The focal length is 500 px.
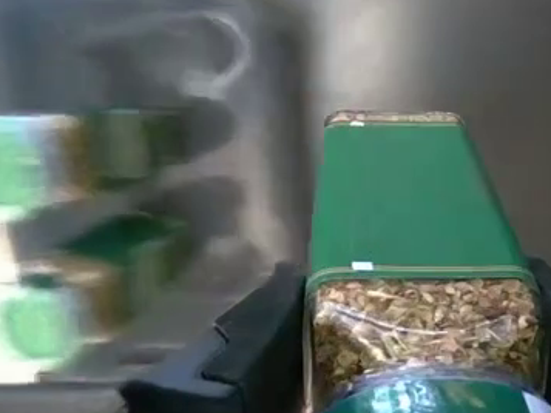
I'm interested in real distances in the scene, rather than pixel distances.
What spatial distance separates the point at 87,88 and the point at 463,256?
29.3 cm

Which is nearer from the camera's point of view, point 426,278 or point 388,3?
point 426,278

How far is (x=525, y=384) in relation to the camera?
0.227 ft

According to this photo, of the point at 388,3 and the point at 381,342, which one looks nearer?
the point at 381,342

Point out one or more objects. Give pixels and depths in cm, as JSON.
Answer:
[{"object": "green-lidded jar", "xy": [425, 321], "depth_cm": 7.5}]

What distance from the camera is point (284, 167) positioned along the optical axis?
0.302 m

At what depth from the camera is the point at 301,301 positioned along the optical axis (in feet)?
0.280

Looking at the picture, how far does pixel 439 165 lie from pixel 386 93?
17.2 cm

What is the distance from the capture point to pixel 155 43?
305 millimetres

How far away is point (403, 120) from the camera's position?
13.5 cm

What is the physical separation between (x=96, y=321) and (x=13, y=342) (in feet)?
0.112

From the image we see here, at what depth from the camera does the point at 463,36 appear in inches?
9.88

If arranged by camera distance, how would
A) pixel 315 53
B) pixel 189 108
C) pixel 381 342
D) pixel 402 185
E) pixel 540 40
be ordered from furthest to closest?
pixel 189 108
pixel 315 53
pixel 540 40
pixel 402 185
pixel 381 342

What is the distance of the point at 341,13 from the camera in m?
0.269

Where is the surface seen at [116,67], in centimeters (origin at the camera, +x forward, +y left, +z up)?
(31.6, 9.2, 8.3)

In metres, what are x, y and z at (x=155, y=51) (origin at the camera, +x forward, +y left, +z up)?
(0.307, 0.068, 0.091)

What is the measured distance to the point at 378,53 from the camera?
268 millimetres

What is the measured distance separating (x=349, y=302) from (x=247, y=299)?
17 mm
